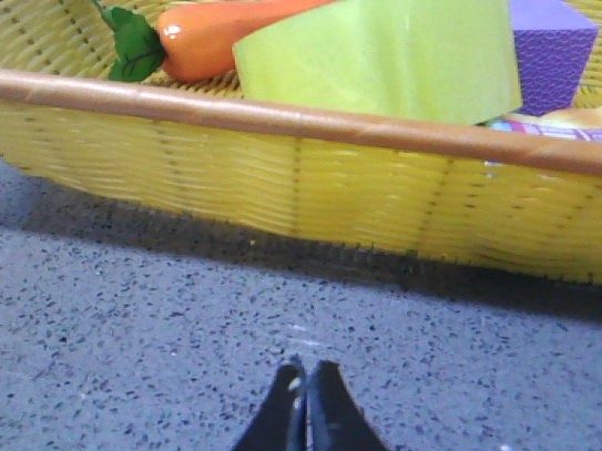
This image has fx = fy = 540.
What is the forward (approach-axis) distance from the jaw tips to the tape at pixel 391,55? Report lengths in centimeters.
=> 9.0 centimeters from the fingertips.
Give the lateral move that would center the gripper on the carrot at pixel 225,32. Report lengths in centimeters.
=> Something like 4.4 centimeters to the left.
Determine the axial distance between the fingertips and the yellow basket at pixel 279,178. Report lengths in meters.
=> Estimated 0.084 meters.
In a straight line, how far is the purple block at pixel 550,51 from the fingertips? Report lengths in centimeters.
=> Distance is 25.1 centimeters.
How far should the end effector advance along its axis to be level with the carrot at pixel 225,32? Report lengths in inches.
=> 9.6 inches in the pointing direction.
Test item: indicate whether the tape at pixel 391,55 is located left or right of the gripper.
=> Right, as far as I can tell.
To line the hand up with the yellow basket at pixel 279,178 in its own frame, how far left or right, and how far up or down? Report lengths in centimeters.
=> Shift 0.8 centimeters to the left and 3.0 centimeters up.
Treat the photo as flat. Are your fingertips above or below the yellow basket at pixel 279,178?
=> In the photo, the fingertips are below the yellow basket at pixel 279,178.
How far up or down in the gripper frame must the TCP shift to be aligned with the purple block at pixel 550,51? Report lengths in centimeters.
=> The TCP, moving up or down in the end effector's frame to center on the purple block at pixel 550,51, needs to go 7.0 centimeters up.
